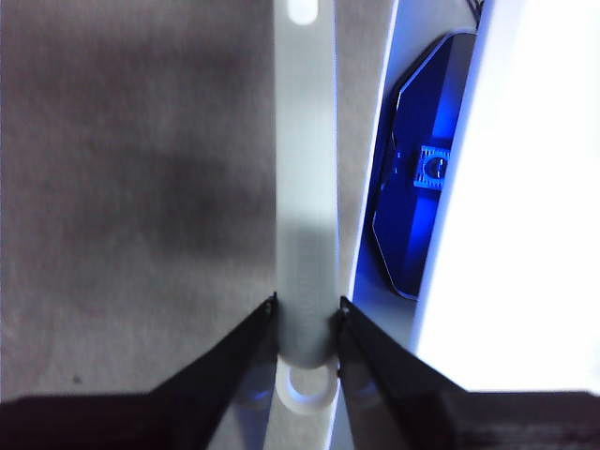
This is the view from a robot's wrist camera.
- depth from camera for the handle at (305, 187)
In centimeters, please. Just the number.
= 11.4
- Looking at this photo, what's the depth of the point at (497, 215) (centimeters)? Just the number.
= 22.2
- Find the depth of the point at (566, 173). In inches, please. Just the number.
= 8.5
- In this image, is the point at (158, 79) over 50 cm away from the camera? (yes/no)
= No.
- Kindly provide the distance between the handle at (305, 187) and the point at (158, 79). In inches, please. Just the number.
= 6.1
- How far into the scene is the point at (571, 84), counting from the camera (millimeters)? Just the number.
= 211
